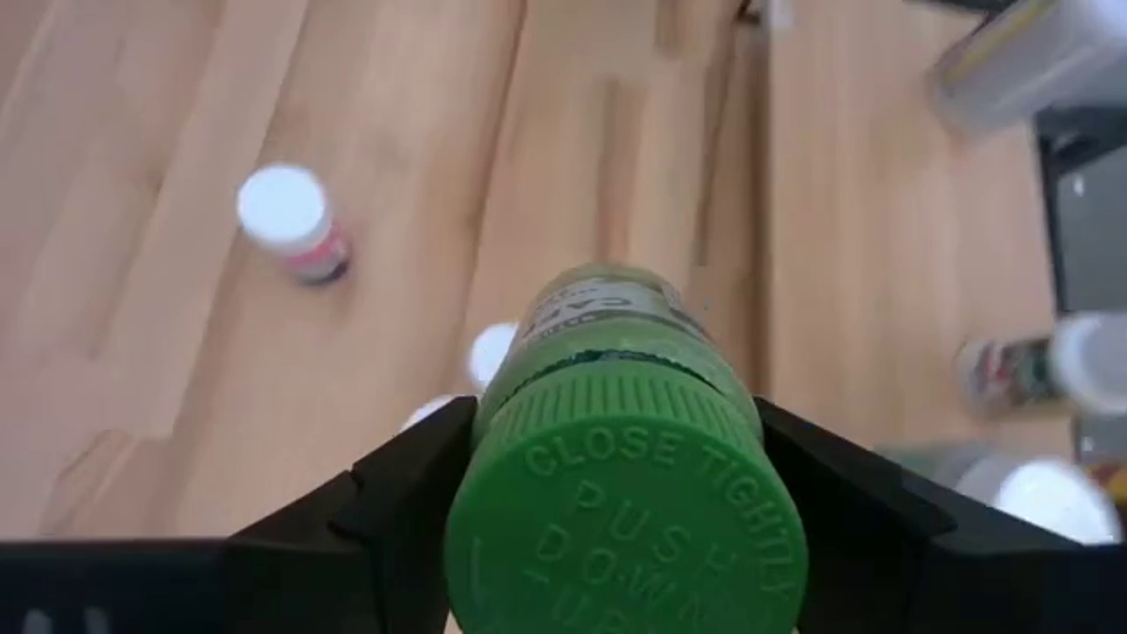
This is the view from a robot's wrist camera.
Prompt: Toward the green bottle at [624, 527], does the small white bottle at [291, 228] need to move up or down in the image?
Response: Down.

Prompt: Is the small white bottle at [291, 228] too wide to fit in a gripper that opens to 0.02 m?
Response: Yep.

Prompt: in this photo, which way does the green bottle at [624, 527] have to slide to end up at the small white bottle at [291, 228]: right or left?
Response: Left.

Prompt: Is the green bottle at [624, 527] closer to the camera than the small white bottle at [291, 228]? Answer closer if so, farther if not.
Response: Closer.

